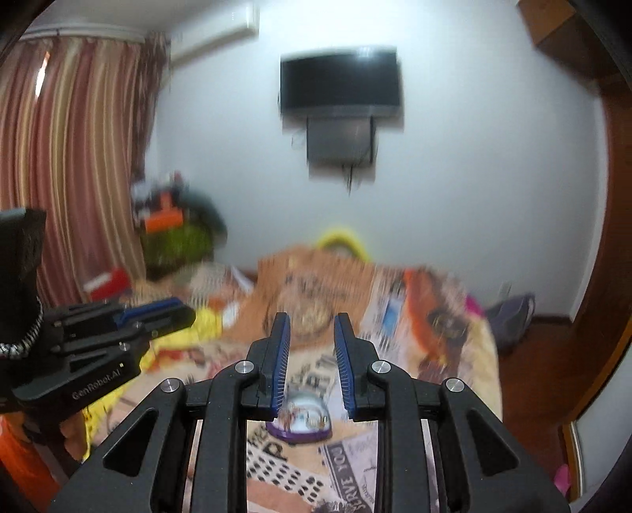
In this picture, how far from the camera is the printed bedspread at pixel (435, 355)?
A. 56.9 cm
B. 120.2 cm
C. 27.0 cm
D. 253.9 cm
A. 56.9 cm
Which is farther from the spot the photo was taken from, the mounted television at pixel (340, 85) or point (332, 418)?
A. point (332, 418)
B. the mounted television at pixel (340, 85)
B. the mounted television at pixel (340, 85)
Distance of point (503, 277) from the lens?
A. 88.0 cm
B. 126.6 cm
B. 126.6 cm
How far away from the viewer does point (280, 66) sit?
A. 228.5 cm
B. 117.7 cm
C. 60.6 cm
B. 117.7 cm
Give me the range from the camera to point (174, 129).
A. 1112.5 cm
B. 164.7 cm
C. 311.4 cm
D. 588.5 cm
B. 164.7 cm
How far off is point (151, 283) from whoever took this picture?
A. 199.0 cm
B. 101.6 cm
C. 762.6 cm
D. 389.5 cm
B. 101.6 cm
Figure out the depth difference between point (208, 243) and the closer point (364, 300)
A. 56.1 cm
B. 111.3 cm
B. 111.3 cm
